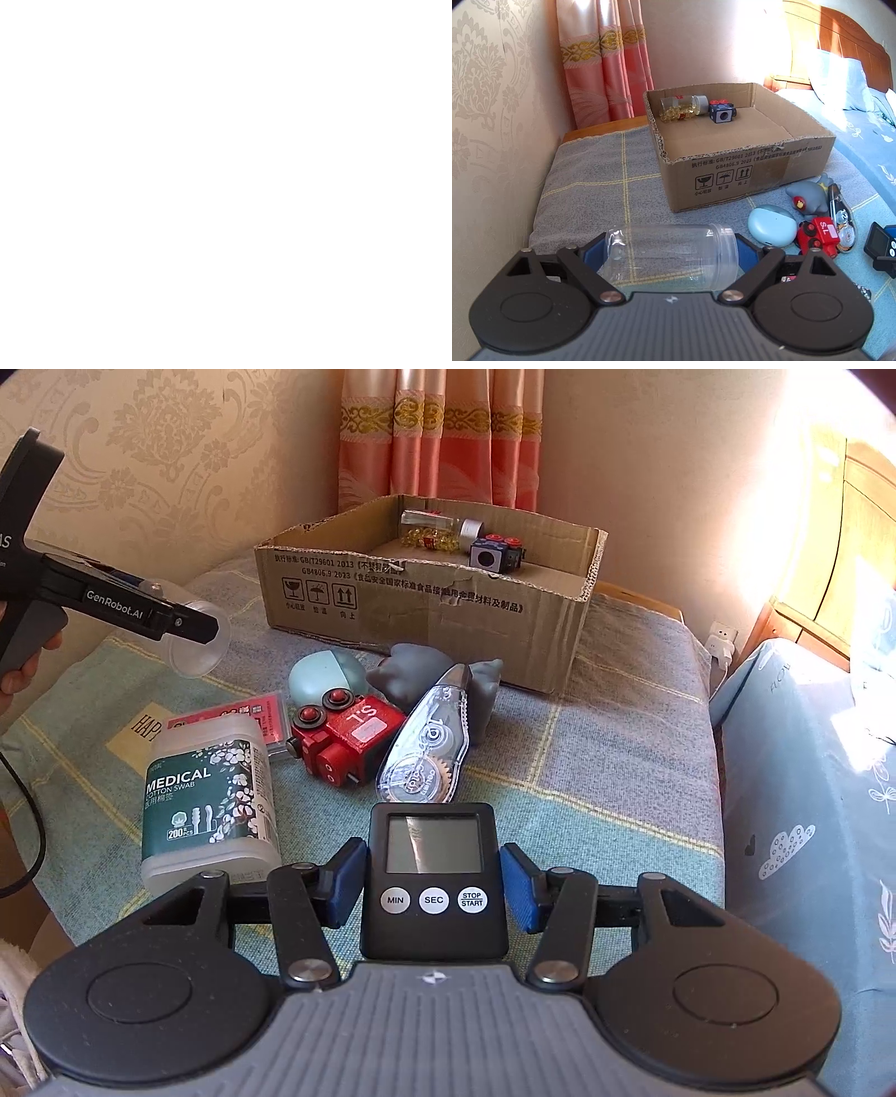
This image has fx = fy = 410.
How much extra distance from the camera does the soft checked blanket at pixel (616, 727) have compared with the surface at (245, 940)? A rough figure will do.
11 cm
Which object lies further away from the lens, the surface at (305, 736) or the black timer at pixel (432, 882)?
the surface at (305, 736)
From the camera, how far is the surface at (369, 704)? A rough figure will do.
23 cm
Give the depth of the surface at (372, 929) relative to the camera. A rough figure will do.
11 cm
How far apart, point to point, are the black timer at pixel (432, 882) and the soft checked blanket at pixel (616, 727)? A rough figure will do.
20 cm
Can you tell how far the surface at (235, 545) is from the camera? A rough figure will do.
48 cm
